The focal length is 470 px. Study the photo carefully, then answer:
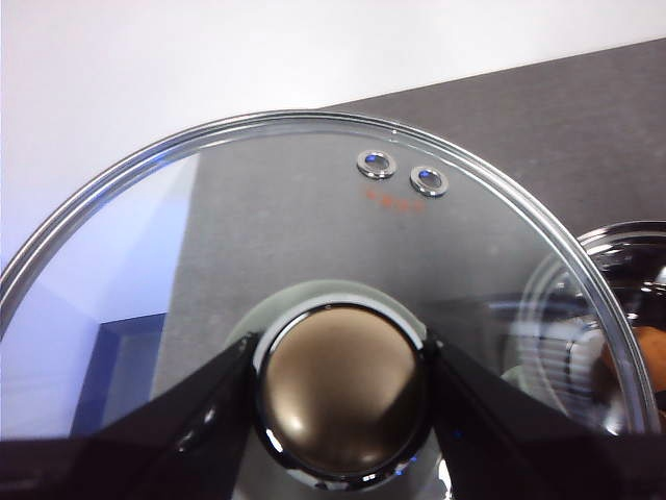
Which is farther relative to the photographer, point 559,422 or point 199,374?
point 199,374

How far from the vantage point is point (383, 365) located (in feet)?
0.354

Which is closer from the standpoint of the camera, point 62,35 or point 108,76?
point 62,35

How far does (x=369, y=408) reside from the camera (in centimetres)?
10.4

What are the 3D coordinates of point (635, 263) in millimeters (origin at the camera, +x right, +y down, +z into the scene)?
(272, 12, 439)

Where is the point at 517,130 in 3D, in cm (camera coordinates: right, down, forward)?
(26.3, -17.8, 70.6)

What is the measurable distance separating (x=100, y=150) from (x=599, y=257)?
2.660ft

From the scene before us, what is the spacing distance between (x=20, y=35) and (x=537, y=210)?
2.568ft

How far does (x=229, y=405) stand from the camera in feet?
0.333

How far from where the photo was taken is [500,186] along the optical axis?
0.208 m

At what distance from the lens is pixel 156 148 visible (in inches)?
7.92

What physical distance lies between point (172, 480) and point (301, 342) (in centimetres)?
4.0

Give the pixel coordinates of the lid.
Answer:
(313, 260)

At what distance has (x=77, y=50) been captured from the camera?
27.70 inches

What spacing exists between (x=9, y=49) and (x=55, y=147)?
19.1cm

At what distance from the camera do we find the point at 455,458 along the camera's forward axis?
0.104m

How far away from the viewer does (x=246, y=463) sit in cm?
11.6

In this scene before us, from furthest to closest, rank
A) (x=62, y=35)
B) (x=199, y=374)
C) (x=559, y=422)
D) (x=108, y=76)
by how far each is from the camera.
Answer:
(x=108, y=76) → (x=62, y=35) → (x=199, y=374) → (x=559, y=422)
